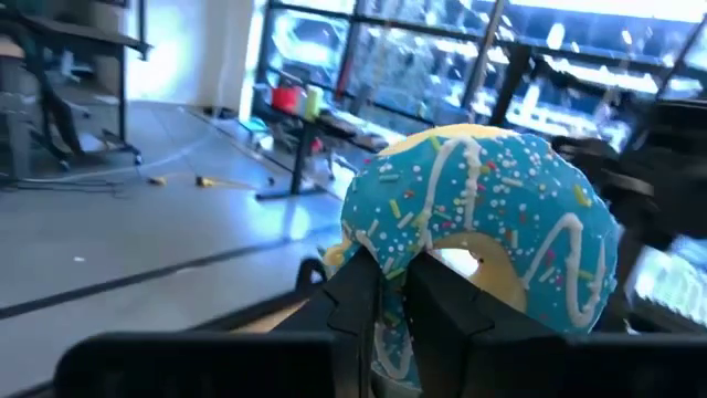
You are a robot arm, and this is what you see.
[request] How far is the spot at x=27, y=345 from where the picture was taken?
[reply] about 1402 mm
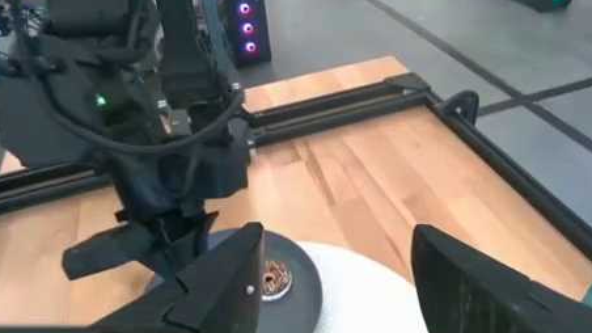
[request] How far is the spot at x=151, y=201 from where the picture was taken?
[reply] about 330 mm
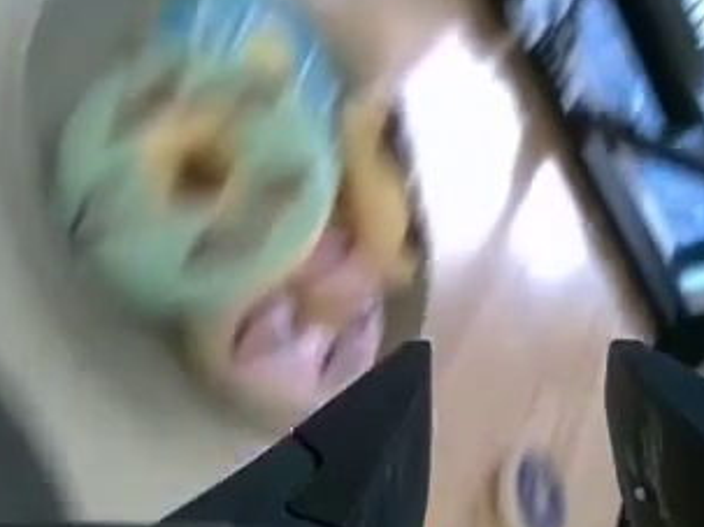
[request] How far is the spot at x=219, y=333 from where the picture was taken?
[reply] about 256 mm
